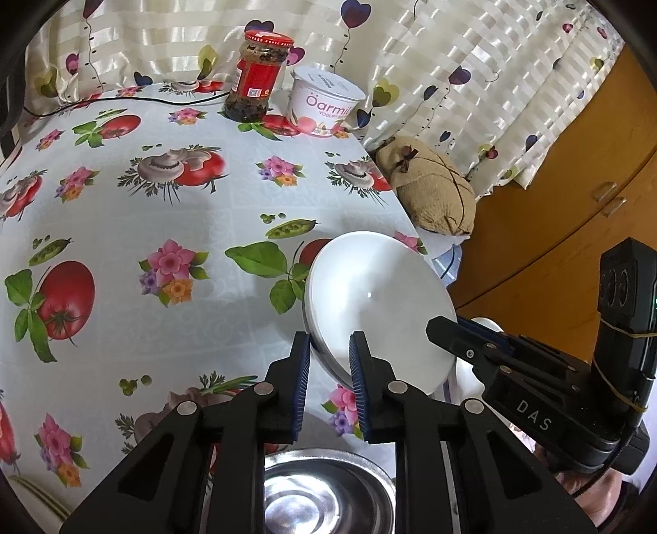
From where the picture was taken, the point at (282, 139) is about 30.6 centimeters away.
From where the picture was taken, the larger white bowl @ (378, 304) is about 17.1 centimeters away.
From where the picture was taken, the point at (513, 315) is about 72.8 centimeters away.
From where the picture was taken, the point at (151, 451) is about 4.4 centimeters away.
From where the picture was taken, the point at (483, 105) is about 50.4 centimeters away.
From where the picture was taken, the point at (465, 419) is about 5.8 centimeters away.
